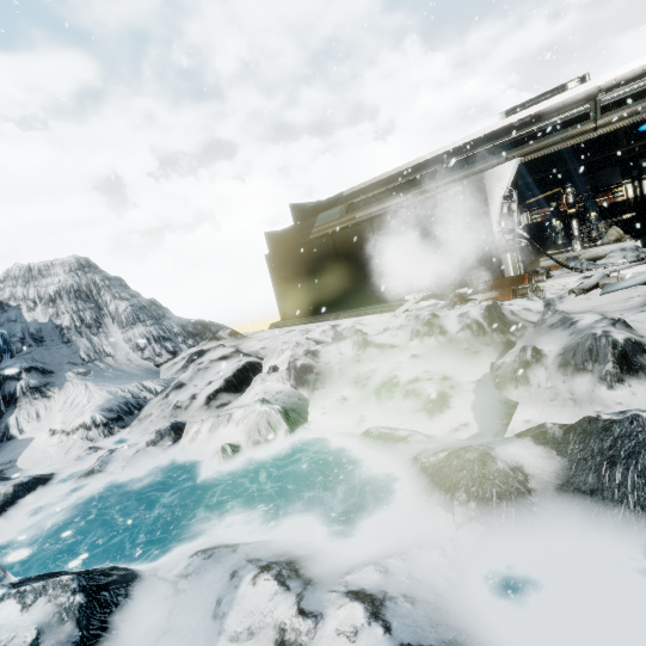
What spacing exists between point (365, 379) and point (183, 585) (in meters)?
4.08

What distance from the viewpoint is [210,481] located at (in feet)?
18.4

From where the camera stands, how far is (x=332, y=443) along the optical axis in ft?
19.0

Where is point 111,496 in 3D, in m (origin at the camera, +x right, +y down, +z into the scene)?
(-3.32, 2.72, 5.91)

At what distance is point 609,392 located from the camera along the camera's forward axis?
448 cm

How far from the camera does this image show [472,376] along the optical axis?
19.0 feet

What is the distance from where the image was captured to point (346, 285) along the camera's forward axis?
12.9 m

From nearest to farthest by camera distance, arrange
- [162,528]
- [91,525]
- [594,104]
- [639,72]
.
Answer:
[162,528]
[91,525]
[594,104]
[639,72]

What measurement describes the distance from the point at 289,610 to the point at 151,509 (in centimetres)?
358

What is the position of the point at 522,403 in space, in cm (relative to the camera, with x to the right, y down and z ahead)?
(258, 104, 503)

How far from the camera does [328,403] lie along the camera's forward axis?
21.8 ft

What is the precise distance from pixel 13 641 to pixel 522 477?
435cm

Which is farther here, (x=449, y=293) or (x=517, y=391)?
(x=449, y=293)

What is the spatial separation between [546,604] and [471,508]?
0.84 m

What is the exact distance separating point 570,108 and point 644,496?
1049 cm

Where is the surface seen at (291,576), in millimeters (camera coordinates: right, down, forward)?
(-252, 2034, 3061)

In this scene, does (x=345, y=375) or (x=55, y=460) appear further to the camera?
(x=55, y=460)

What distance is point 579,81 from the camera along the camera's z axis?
486 inches

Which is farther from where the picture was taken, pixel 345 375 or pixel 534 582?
pixel 345 375

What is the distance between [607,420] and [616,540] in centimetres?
104

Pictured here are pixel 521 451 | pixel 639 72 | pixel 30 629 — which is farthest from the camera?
pixel 639 72

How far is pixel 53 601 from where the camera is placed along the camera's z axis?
10.1ft

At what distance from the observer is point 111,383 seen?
36.0 ft
